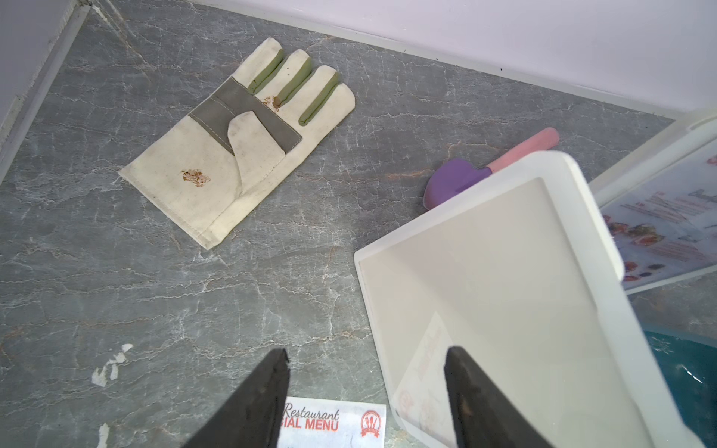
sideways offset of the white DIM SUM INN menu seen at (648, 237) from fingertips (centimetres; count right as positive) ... 23.8
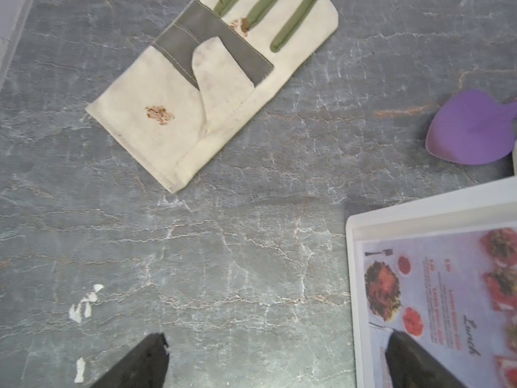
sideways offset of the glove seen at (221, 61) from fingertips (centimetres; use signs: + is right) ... -5.3
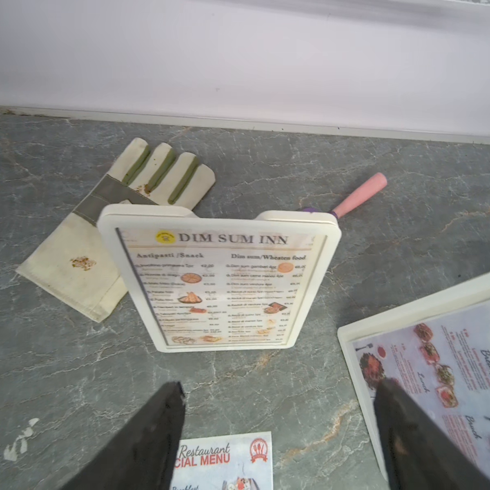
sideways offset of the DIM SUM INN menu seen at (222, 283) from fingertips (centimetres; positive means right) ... -4.4
